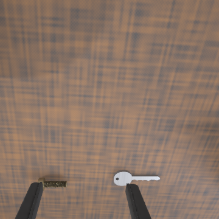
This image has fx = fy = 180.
Prompt: What's the depth to the spot at pixel (x=7, y=54)? Roughly is fine. Tell me briefly.
Response: Somewhere near 15 cm.

Prompt: Depth of the spot at pixel (x=44, y=72) from the viewer? Roughly is fine. Tell me briefly.
Response: Estimated at 16 cm.

Prompt: Would you say the key near (x=128, y=178) lies more than 34 cm from where the camera is? True or false?
Response: False.

Prompt: please estimate depth for the bolt near (x=52, y=183)
Roughly is fine. Tell me briefly.
Response: Estimated at 20 cm.

Prompt: Check whether the distance from the camera to the spot at pixel (x=153, y=165) exceeds 14 cm. True or false?
Response: True.

Prompt: Distance of the bolt near (x=52, y=183) relative to the key near (x=128, y=178)? Roughly is fine. Answer in a sentence.
Response: I'd say 9 cm.

